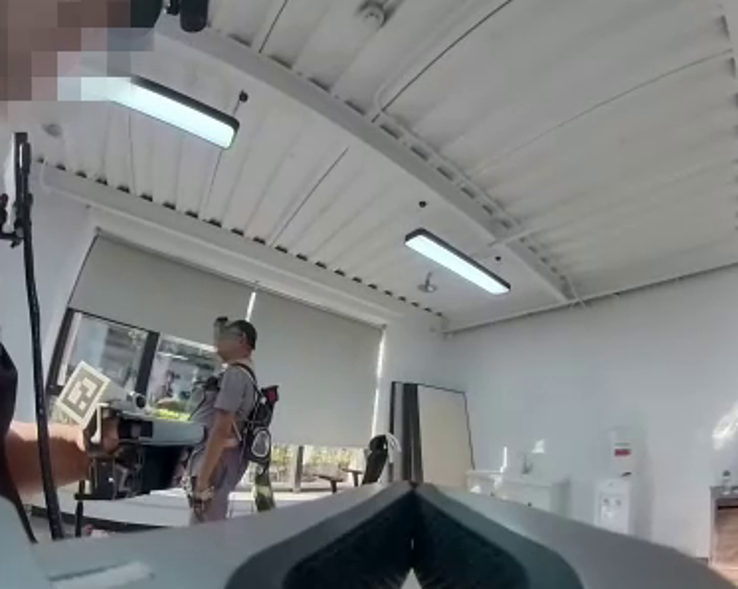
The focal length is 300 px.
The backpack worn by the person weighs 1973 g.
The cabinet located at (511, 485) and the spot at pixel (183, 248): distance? 13.9 ft
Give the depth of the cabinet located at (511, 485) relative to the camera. 8.2 ft
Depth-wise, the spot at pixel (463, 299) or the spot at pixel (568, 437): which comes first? the spot at pixel (568, 437)
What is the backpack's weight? 1973 g
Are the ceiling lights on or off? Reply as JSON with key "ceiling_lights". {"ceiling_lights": "on"}
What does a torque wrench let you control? How tightly a fastener is turned
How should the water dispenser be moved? Keep it upright and take the bottle off first so that it doesn't spill or tip over.
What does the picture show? A tilted view past a dark gripper shows a bright white room where a person wearing a cap and a backpack stands near windows with roller blinds.
